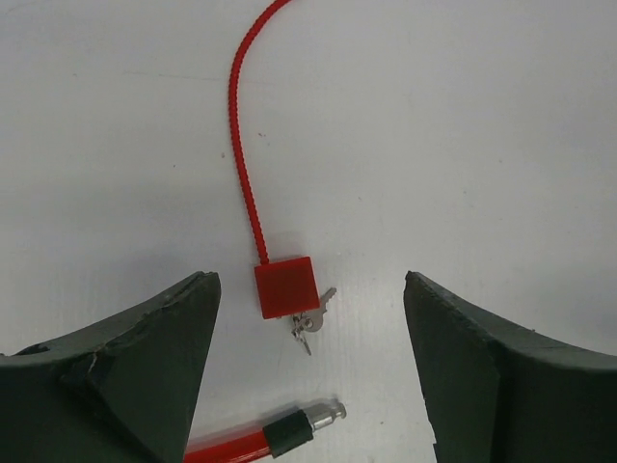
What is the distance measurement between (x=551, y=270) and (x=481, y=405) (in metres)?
0.237

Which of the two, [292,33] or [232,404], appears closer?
[232,404]

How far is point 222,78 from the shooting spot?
0.240m

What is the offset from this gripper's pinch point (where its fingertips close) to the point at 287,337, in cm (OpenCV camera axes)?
(-1.3, 4.4, 8.2)

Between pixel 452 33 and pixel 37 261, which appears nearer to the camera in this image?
pixel 37 261

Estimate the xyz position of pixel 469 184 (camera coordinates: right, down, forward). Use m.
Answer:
(0.113, -0.036, 0.266)

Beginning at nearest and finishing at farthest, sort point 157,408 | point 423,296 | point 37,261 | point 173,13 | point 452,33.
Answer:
1. point 157,408
2. point 423,296
3. point 37,261
4. point 173,13
5. point 452,33

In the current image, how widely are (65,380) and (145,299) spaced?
167mm

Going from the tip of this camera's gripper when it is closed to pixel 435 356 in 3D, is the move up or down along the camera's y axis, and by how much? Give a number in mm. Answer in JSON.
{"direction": "down", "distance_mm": 18}

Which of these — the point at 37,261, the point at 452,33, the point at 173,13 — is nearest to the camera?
the point at 37,261

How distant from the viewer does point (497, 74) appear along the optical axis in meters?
0.281

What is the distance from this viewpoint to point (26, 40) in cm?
22.0

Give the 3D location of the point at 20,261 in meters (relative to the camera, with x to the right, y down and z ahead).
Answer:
(-0.160, 0.015, 0.207)

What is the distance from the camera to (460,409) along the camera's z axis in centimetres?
9.3

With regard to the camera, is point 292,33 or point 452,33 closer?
point 292,33

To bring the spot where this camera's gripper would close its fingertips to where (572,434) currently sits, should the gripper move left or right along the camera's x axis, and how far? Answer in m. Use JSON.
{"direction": "right", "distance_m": 0.040}

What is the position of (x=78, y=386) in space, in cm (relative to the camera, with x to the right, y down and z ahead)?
(-3.9, 2.6, 6.4)

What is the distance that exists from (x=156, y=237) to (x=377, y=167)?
0.147m

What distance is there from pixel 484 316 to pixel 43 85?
0.851ft

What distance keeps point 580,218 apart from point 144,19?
33.5 centimetres

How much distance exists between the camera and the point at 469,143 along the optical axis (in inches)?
10.63

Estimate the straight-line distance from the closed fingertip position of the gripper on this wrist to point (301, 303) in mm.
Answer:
71

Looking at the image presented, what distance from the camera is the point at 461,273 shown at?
0.258 m

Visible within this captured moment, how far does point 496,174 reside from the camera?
0.890 feet

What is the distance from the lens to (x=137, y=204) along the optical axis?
0.222m

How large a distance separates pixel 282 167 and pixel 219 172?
40 millimetres

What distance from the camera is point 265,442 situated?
8.26 inches
